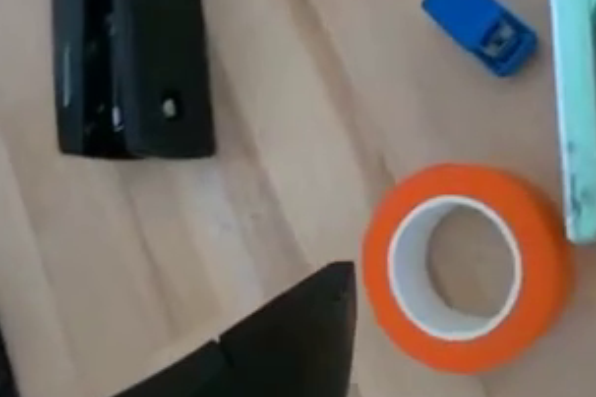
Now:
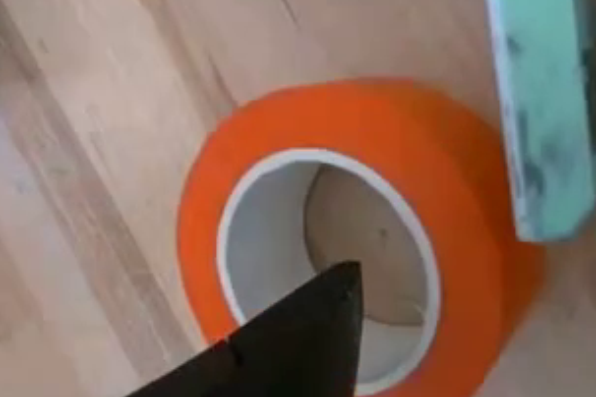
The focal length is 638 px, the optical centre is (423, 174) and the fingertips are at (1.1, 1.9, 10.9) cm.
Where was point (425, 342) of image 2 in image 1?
[507, 308]
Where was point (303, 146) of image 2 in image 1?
[453, 193]
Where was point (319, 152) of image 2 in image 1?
[462, 196]
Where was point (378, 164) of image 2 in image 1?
[495, 203]
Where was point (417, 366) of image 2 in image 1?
[500, 323]
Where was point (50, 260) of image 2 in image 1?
[236, 276]
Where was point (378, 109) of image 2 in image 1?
[496, 176]
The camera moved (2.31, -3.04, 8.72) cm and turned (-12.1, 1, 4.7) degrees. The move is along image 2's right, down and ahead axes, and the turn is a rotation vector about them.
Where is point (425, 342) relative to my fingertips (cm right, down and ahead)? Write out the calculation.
In image 1: (507, 308)
Lens distortion: small
Without the rotation = (507, 308) rotated by (12.1, -1, -4.7) degrees = (499, 165)
Parallax in y = 165 - 342 = -177 px
Pixels from centre = 165 - 174 = -9 px
Depth = (focal length × move down - pixels from centre × move ahead) / parallax = (638 × (-3.04) - (-9) × 8.72) / (-177) = (-1939.52 - (-78.48)) / (-177) = -1861.04 / (-177) = 10.5 cm
Right of the camera = (x - centre x) × depth / focal length = (425 - 423) × 10.5 / 638 = 0.0 cm
Down from the camera = (y - centre y) × depth / focal length = (342 - 174) × 10.5 / 638 = 2.8 cm
Offset = (right, down, depth) - fingertips = (0.0, 2.8, 10.5) - (1.1, 1.9, 10.9) = (-1.1, 0.9, -0.4) cm
Would the fingertips close on that exact spot? yes
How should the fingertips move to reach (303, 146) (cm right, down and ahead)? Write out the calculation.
In image 1: (453, 193)
Lens distortion: small
Without the rotation = (453, 193) rotated by (12.1, -1, -4.7) degrees = (438, 55)
Parallax in x = 438 - 303 = 135 px
Pixels from centre = 438 - 423 = 15 px
Depth = (focal length × move right - pixels from centre × move ahead) / parallax = (638 × 2.31 - 15 × 8.72) / 135 = (1473.78 - 130.8) / 135 = 1342.98 / 135 = 9.9 cm
Right of the camera = (x - centre x) × depth / focal length = (303 - 423) × 9.9 / 638 = -1.9 cm
Down from the camera = (y - centre y) × depth / focal length = (146 - 174) × 9.9 / 638 = -0.4 cm
Offset = (right, down, depth) - fingertips = (-1.9, -0.4, 9.9) - (1.1, 1.9, 10.9) = (-3.0, -2.3, -1.0) cm
Would the fingertips close on that exact spot? no
